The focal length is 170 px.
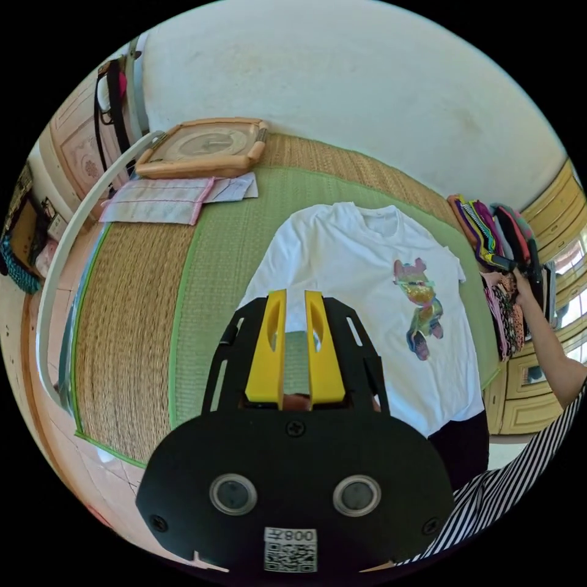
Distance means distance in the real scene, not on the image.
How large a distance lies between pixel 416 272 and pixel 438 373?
284mm

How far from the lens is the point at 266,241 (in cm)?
34.6

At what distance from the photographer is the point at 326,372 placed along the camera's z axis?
0.07 meters

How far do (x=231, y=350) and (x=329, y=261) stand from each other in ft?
1.03

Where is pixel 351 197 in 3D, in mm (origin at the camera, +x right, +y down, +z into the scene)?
(164, -308, 458)

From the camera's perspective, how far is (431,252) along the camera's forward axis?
1.539ft

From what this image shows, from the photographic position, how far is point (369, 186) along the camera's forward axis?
1.669 ft

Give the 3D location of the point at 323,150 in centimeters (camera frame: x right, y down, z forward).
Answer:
(10.4, -59.3, 53.5)

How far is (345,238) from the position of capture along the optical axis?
38.8cm

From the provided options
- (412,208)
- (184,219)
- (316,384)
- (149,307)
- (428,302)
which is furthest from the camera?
(412,208)

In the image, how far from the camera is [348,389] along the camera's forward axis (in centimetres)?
6.3

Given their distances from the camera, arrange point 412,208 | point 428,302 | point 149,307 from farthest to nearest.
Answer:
point 412,208
point 428,302
point 149,307

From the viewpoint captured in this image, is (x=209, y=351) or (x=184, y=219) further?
(x=184, y=219)

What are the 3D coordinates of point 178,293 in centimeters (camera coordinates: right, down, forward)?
(-21.8, -1.1, 27.5)

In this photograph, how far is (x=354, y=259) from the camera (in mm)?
375

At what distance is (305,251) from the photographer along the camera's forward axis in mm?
345

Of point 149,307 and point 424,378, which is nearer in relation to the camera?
point 149,307

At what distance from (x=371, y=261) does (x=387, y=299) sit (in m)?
0.10

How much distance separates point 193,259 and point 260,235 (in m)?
0.15

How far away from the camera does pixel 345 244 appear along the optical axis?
38.3cm

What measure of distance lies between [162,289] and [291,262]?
0.26 meters

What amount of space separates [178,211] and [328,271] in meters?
0.36
